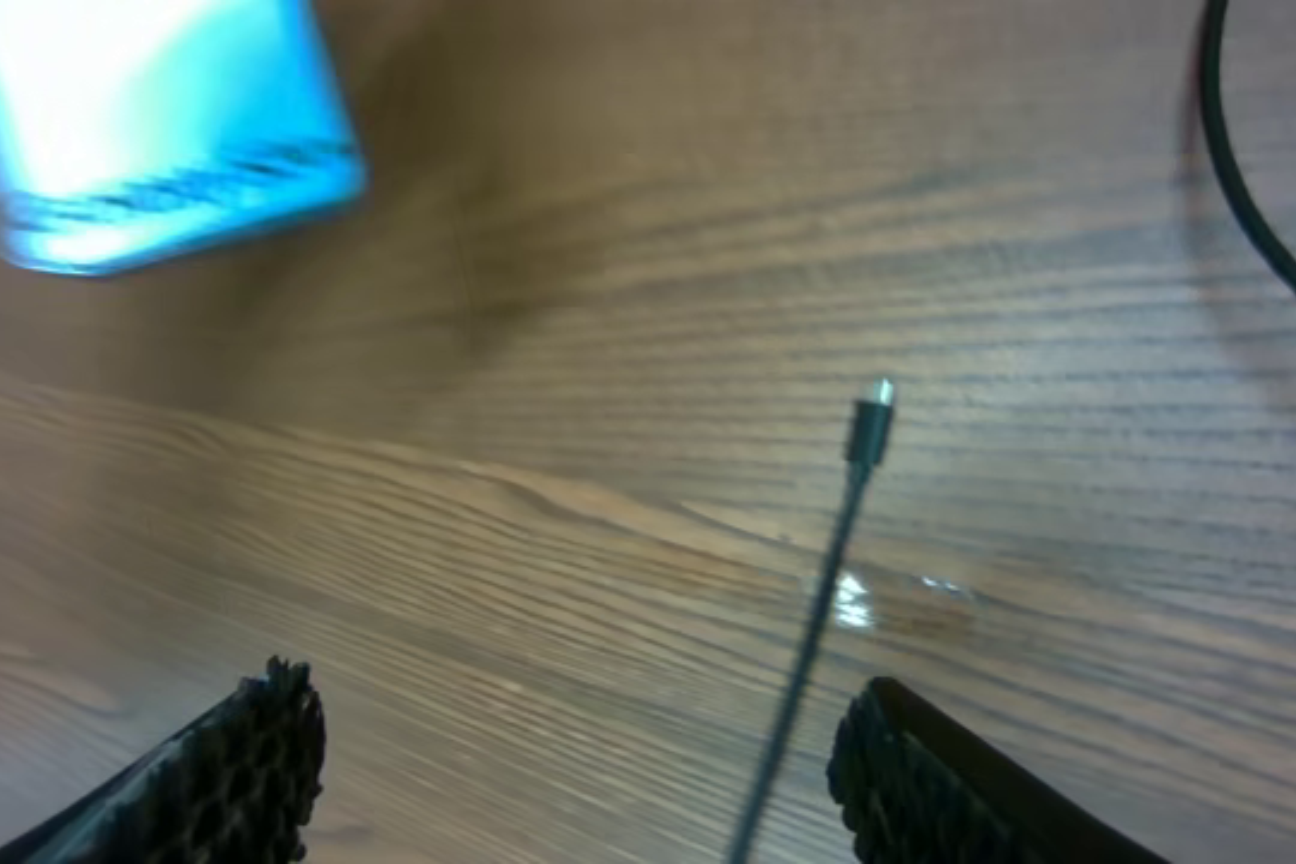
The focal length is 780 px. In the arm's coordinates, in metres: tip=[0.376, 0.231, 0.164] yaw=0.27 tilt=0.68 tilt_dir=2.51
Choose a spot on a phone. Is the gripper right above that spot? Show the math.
Phone: at (159, 130)
Spot straight below the gripper: (843, 582)
Error right in the image ≈ -0.122 m
Error up in the image ≈ 0.109 m
Image right, in the arm's axes = (cos(yaw), sin(yaw)) = (cos(0.27), sin(0.27)) = (0.964, 0.267)
Image up, in the arm's axes = (-sin(yaw), cos(yaw)) = (-0.267, 0.964)
Move = error right · image right + error up · image up = -0.122 · (0.964, 0.267) + 0.109 · (-0.267, 0.964) = (-0.147, 0.073) m
New position = tip + move = (0.376, 0.231) + (-0.147, 0.073) = (0.229, 0.304) m
Length of the move = √((-0.147)² + 0.073²) = 0.164 m
Lined up (within 0.02 m)? 0.164 ≥ 0.02, so no
